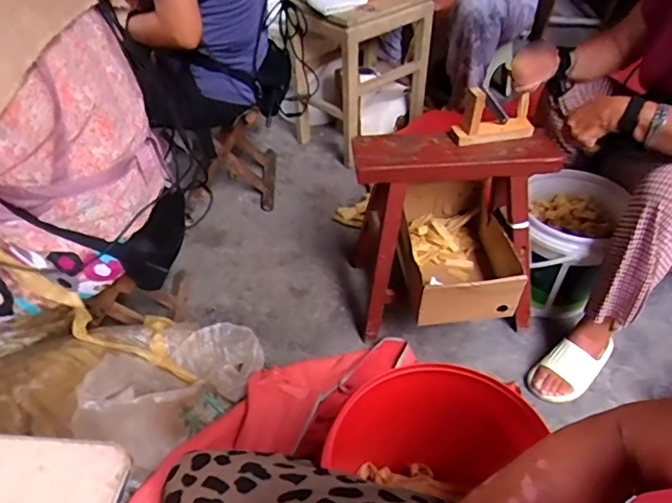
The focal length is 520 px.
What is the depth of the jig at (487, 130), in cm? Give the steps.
Endpoints: (450, 128), (534, 128)
Actual span ~ 15.8 cm
Span in pixels = 534 - 450 = 84 px
Depth = focal length * actual span / span in pixels = 520 * 15.8 / 84 = 97.8 cm
